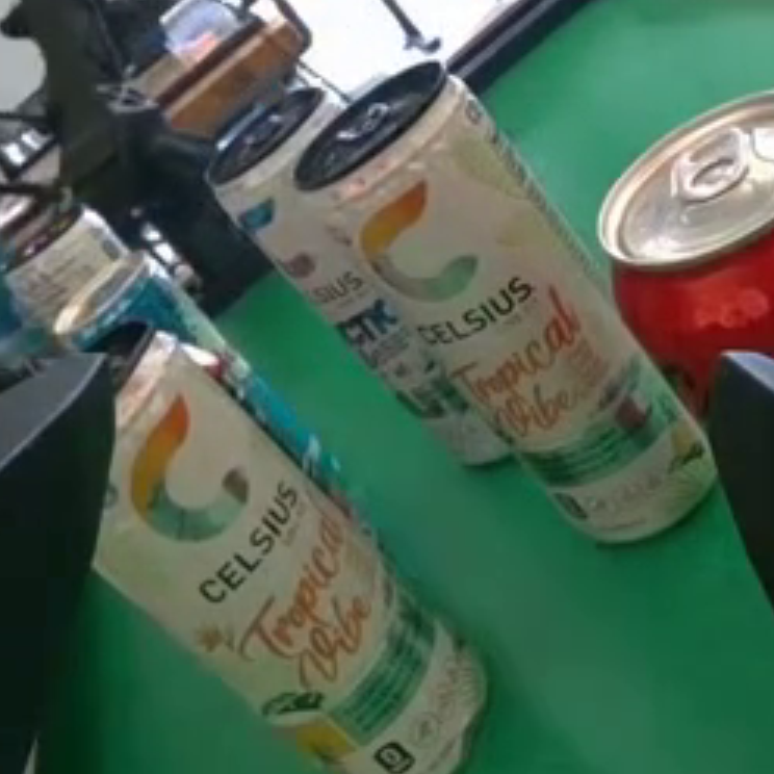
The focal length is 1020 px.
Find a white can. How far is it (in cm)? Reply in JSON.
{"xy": [413, 173], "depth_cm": 27.9}
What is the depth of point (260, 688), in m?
0.28
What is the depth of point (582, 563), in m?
0.34
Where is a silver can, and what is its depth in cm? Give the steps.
Position in the image: (238, 557)
Edges: (184, 645), (336, 506)
Span in the image = √((336 − 184)² + (645 − 506)²) = 206 px
Real span ≈ 5.6 cm
Distance = focal length × real span / span in the image = 1020 × 5.6 / 206 = 27.7 cm
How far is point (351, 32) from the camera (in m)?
3.52
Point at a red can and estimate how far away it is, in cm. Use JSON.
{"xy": [772, 235], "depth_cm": 19.7}
